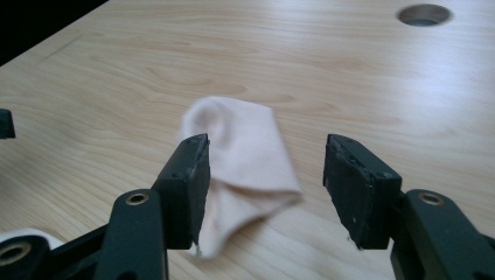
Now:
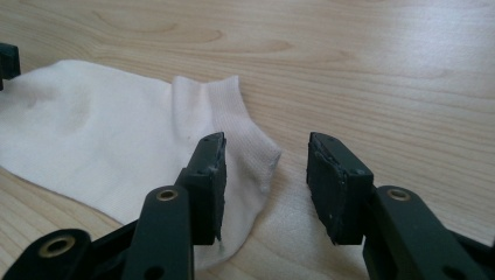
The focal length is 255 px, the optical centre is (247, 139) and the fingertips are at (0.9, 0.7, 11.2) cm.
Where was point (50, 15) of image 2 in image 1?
[115, 69]
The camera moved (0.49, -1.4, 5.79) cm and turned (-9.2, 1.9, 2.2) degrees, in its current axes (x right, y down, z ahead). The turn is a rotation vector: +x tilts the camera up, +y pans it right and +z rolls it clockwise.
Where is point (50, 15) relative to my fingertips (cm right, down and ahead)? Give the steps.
Match in image 1: (115, 69)
Lens distortion: small
With the camera's turn undone = (115, 69) rotated by (9.2, -1.9, -2.2) degrees = (92, 27)
Disparity in x = 92 - 50 = 42 px
Pixels from centre = 92 - 247 = -155 px
Depth = (focal length · move right - pixels from centre · move ahead) / disparity = (255 · 0.49 - (-155) · 5.79) / 42 = (124.95 - (-897.45)) / 42 = 1022.4 / 42 = 24.3 cm
Right of the camera ≈ -18.9 cm
Down from the camera ≈ -12.0 cm
Offset = (right, down, depth) - fingertips = (-18.9, -12.0, 24.3) - (0.9, 0.7, 11.2) = (-19.8, -12.7, 13.1) cm
Between the fingers? no
